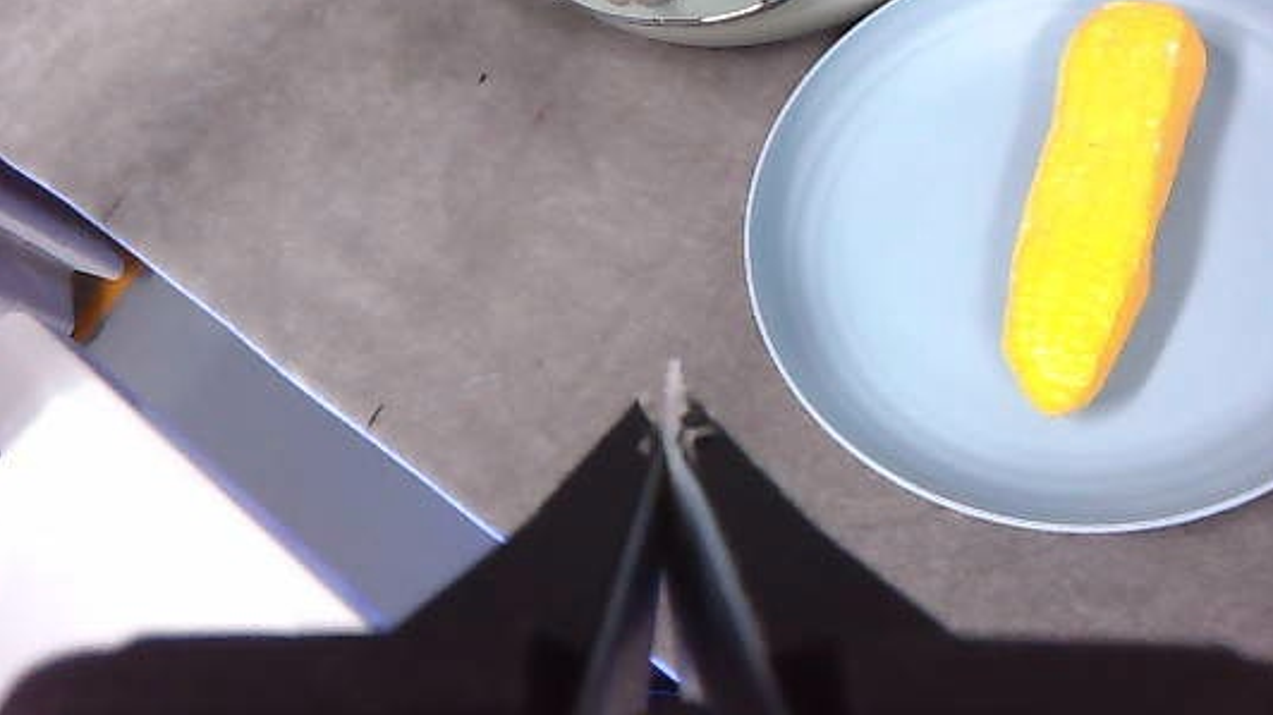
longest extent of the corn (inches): 5
